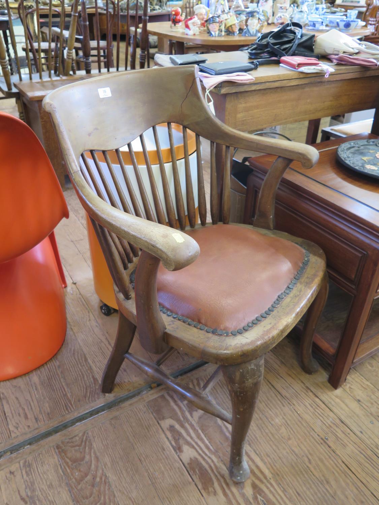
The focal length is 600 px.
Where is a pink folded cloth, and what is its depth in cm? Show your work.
Position in the image: (224, 77)
Edge pixels: (201, 79), (253, 77)
Span in pixels = sqrt((253 - 201)^2 + (79 - 77)^2) = 52 px
Actual span ≈ 16.0 cm
Distance from the camera = focal length * actual span / span in pixels = 600 * 16.0 / 52 = 184.6 cm
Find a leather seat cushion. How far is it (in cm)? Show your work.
Position in the image: (230, 276)
Edge pixels: (159, 303), (303, 249)
Span in pixels = sqrt((303 - 159)^2 + (303 - 249)^2) = 154 px
Actual span ≈ 40.2 cm
Distance from the camera = focal length * actual span / span in pixels = 600 * 40.2 / 154 = 156.6 cm
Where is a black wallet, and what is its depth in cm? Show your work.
Position in the image: (228, 67)
Edge pixels: (199, 69), (257, 65)
Span in pixels = sqrt((257 - 199)^2 + (69 - 65)^2) = 58 px
Actual span ≈ 18.5 cm
Distance from the camera = focal length * actual span / span in pixels = 600 * 18.5 / 58 = 191.4 cm
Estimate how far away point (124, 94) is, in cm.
167.4
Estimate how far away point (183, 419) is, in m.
1.799
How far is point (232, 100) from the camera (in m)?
1.907
